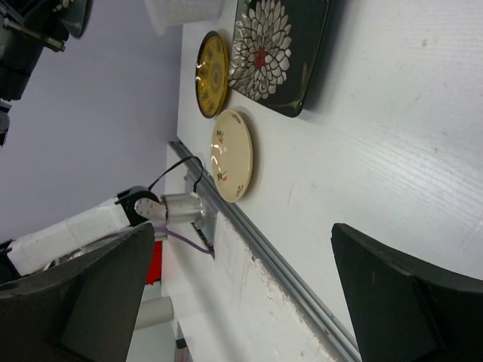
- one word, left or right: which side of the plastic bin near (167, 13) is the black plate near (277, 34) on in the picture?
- Right.
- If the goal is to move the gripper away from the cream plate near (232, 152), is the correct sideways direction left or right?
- Right.
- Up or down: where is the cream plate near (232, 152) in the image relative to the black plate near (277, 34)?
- Down.
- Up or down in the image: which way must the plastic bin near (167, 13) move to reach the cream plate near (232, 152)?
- Down.
